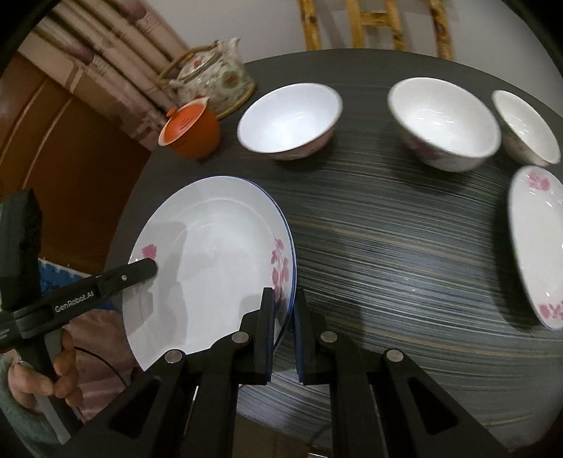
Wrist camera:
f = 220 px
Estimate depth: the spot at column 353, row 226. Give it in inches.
7.5 inches
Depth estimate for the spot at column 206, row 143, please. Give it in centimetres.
27.2 centimetres
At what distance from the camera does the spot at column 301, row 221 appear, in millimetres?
213 millimetres
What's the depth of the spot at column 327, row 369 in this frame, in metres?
0.065 metres
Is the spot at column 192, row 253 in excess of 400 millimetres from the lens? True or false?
false
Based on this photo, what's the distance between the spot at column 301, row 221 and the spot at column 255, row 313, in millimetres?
133 millimetres
